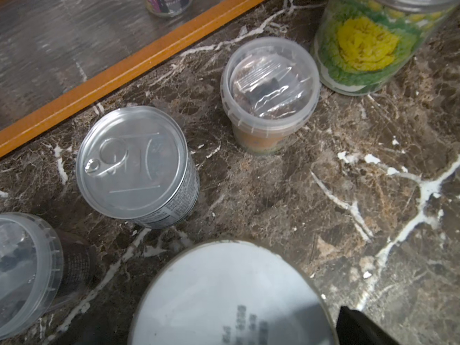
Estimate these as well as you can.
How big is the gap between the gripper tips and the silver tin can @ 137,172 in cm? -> 10.4
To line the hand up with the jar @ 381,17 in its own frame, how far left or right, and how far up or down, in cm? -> right by 10.6; up by 11.1
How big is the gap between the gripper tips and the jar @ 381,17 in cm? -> 19.9
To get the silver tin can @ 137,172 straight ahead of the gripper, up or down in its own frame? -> up
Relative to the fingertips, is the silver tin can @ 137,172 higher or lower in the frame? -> higher
